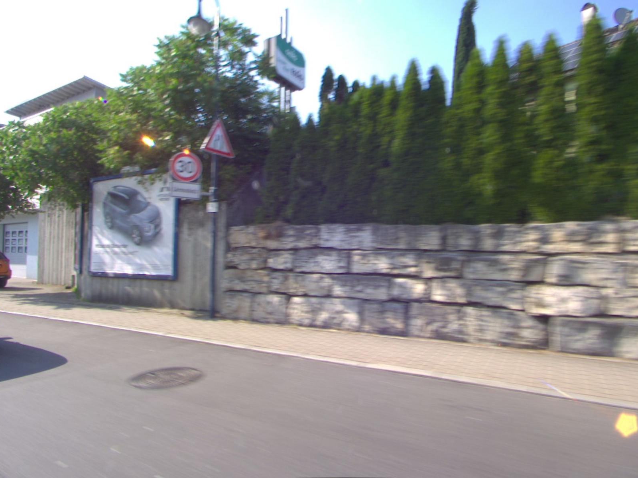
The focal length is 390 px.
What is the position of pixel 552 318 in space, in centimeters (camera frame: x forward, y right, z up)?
(567, 352, -115)

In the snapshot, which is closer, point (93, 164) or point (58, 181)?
point (58, 181)

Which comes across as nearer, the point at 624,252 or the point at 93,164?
the point at 624,252

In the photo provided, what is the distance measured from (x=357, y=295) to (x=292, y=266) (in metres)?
1.58

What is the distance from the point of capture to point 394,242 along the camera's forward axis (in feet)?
23.6

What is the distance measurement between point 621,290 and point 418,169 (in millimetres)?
3718

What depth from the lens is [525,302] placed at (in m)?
5.75

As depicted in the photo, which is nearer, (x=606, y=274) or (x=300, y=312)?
(x=606, y=274)

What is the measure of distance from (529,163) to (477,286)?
2197 mm

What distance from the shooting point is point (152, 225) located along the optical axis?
34.5ft

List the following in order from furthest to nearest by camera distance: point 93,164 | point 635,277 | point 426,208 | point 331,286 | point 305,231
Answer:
point 93,164, point 305,231, point 331,286, point 426,208, point 635,277

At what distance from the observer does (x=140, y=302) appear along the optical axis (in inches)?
421

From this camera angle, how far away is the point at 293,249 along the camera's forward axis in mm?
8338

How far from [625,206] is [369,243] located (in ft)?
13.5

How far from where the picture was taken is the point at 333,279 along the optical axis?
7.51 m

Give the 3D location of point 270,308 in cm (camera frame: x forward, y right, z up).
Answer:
(801, -97, -137)

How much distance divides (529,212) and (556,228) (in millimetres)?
589

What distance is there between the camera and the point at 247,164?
10.6 metres

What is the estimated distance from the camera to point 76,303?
11.4 meters

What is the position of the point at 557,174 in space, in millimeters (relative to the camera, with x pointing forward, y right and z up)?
(6089, 3829, 1001)

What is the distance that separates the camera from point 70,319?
8.74 meters

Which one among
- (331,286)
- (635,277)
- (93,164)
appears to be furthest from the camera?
(93,164)

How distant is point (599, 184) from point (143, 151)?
432 inches
